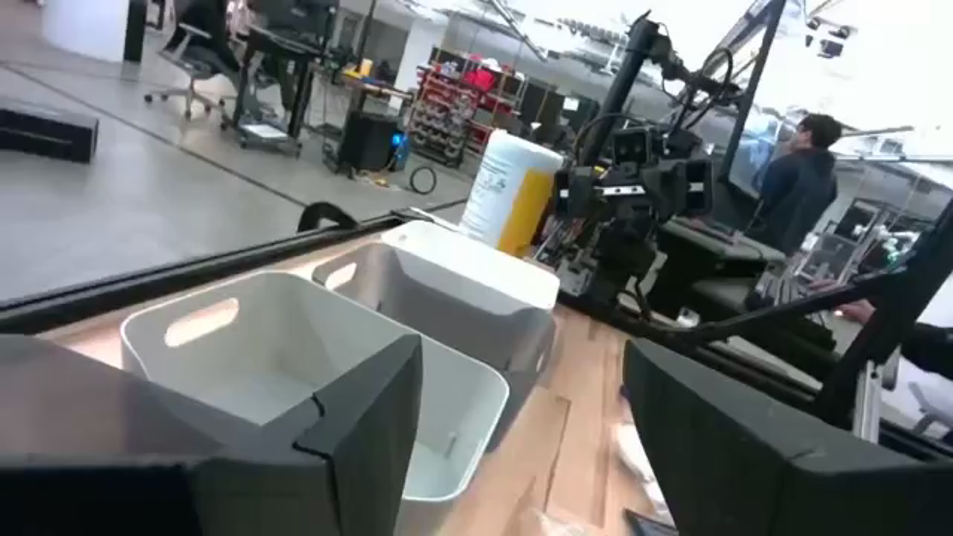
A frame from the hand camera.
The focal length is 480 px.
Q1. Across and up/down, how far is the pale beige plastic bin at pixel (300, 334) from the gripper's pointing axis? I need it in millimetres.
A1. 151 left; 118 down

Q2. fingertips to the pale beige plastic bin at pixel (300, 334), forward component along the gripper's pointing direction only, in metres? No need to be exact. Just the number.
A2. 0.24

